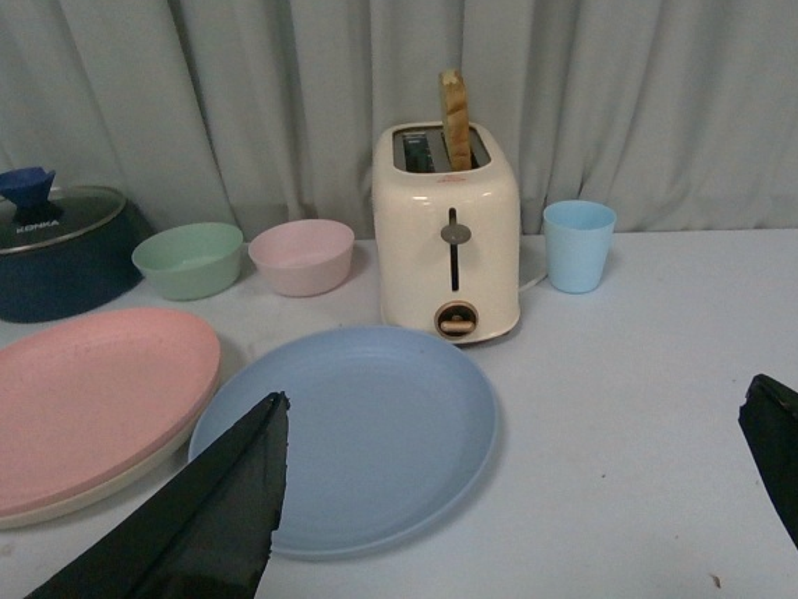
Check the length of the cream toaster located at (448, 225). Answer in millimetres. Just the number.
177

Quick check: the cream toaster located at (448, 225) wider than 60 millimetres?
yes

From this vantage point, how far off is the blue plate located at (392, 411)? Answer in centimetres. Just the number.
45.8

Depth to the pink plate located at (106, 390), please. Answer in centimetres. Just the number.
48.7

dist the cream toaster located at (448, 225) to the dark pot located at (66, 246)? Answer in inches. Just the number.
16.0

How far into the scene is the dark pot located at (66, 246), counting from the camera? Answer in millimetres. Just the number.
562

